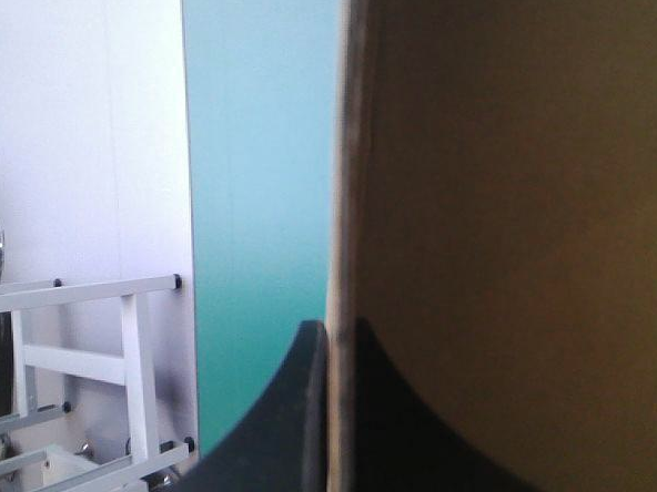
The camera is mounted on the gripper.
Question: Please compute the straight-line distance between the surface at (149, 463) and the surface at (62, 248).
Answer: 3.7 ft

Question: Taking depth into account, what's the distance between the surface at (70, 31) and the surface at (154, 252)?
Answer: 3.7 ft

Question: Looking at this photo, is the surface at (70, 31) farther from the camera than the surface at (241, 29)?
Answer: yes

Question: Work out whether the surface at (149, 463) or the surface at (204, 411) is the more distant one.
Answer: the surface at (149, 463)

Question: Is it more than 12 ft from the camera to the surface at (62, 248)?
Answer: no

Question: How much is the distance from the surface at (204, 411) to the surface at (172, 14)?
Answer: 6.1 ft

